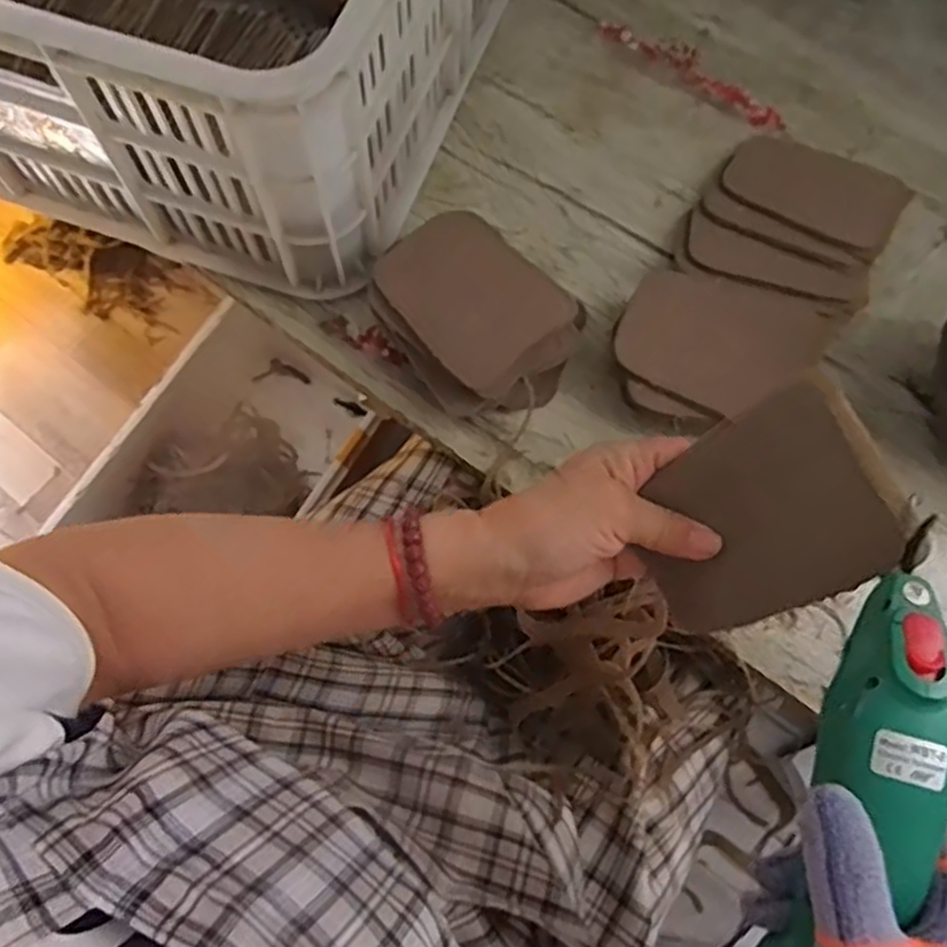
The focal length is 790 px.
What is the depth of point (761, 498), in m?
0.36
